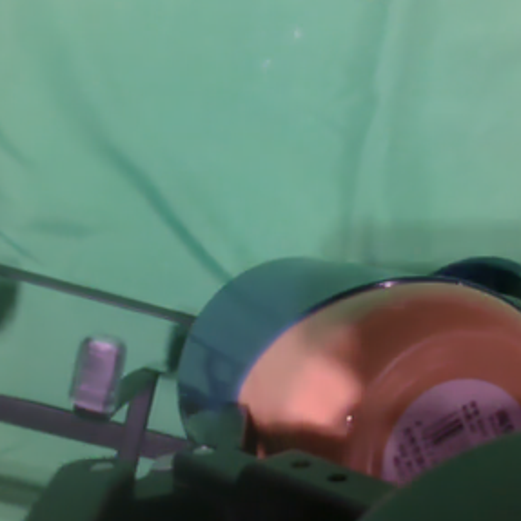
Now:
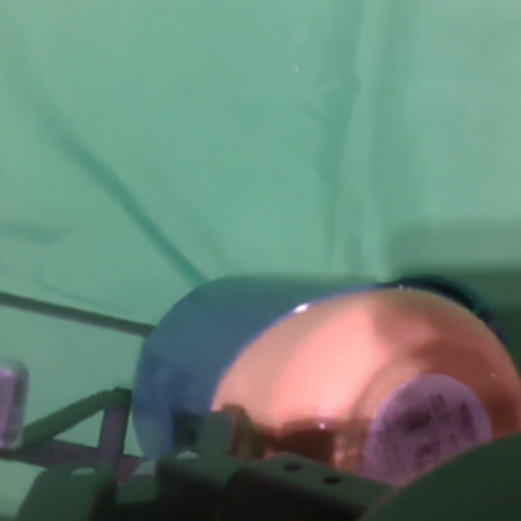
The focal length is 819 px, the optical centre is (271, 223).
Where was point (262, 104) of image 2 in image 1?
[284, 114]
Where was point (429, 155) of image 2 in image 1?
[432, 165]
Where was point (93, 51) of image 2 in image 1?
[131, 60]
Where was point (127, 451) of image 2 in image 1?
[150, 425]
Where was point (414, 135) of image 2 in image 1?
[419, 147]
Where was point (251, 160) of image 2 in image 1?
[272, 165]
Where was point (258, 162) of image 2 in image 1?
[279, 166]
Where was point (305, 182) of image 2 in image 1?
[321, 186]
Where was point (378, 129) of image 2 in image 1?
[387, 141]
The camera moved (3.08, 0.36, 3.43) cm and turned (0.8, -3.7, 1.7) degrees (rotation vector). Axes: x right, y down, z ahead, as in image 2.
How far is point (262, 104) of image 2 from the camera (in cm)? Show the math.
Match in image 1: (284, 114)
Lens distortion: small
Corrected for the turn = (284, 114) rotated by (-0.8, 3.7, -1.7) degrees = (334, 124)
Shift in x = 334 − 262 = 72 px
Pixels from centre = 334 − 271 = 63 px
Depth = (focal length × move right − pixels from centre × move ahead) ÷ shift = (819 × 3.08 − 63 × 3.43) ÷ 72 = (2522.52 − 216.09) ÷ 72 = 2306.43 ÷ 72 = 32.0 cm
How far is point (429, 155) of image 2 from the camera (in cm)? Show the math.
Match in image 1: (432, 165)
Lens distortion: small
Corrected for the turn = (432, 165) rotated by (-0.8, 3.7, -1.7) degrees = (486, 170)
Shift in x = 486 − 429 = 57 px
Pixels from centre = 486 − 271 = 215 px
Depth = (focal length × move right − pixels from centre × move ahead) ÷ shift = (819 × 3.08 − 215 × 3.43) ÷ 57 = (2522.52 − 737.45) ÷ 57 = 1785.07 ÷ 57 = 31.3 cm
